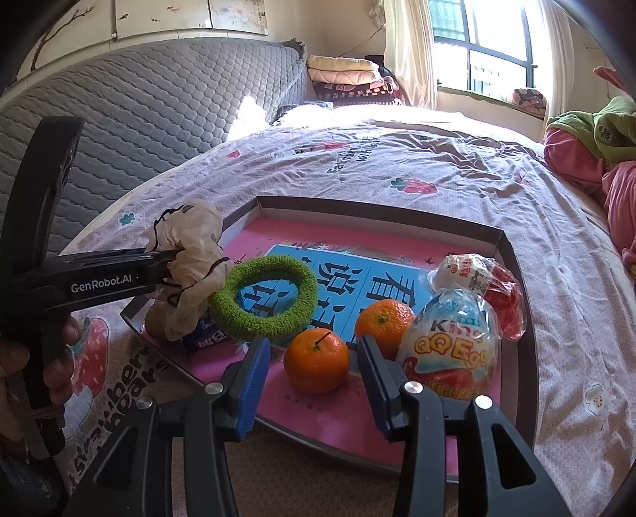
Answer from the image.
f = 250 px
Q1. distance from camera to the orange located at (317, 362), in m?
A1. 0.123 m

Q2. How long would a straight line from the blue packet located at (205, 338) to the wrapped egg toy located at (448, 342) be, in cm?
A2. 15.6 cm

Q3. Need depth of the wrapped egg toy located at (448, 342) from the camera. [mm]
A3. 91 mm

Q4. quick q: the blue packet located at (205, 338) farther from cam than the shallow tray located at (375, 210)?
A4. No

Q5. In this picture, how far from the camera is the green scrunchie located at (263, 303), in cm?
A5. 19.8 cm

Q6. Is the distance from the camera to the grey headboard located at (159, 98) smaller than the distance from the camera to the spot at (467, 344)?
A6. No

